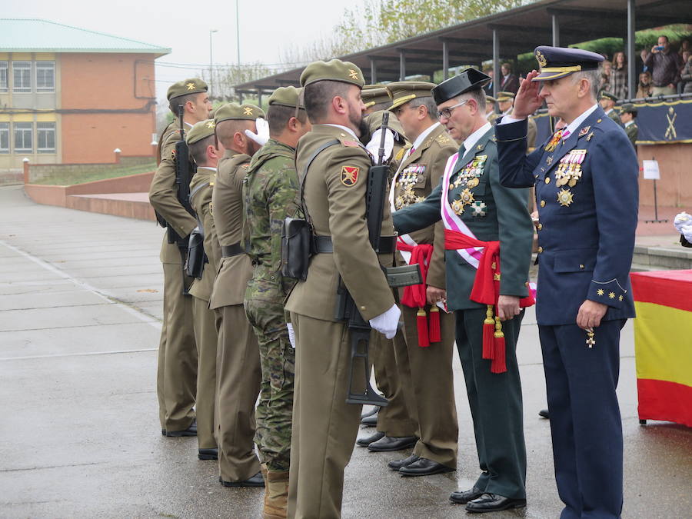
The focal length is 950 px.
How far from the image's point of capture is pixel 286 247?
3.93 meters

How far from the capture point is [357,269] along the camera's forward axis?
12.2 ft

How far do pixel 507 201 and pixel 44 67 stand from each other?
208 feet

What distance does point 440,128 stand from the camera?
518 cm

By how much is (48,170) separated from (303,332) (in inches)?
1947

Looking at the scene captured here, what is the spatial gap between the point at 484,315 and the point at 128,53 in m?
62.3

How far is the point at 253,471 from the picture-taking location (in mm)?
4973

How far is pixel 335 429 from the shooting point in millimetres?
3861

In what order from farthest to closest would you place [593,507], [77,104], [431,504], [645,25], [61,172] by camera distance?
[77,104] → [61,172] → [645,25] → [431,504] → [593,507]

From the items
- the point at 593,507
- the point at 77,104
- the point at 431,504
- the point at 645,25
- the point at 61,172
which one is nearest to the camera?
the point at 593,507

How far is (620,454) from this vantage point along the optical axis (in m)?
3.87

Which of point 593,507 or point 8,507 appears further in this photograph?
point 8,507

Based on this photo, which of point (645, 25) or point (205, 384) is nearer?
point (205, 384)

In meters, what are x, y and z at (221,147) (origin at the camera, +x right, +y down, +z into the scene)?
(-0.70, -0.63, 5.30)

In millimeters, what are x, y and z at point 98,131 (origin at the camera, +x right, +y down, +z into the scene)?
(-16203, -8340, 62094)

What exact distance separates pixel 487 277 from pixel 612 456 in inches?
39.7

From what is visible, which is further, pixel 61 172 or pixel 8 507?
pixel 61 172

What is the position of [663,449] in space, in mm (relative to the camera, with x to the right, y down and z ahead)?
(1773, 1059, 5301)

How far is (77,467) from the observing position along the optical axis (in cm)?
540

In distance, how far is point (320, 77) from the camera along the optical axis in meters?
3.91

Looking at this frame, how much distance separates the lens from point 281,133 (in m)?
4.51

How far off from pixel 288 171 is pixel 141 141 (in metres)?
60.7

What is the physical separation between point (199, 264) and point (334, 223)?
6.47ft
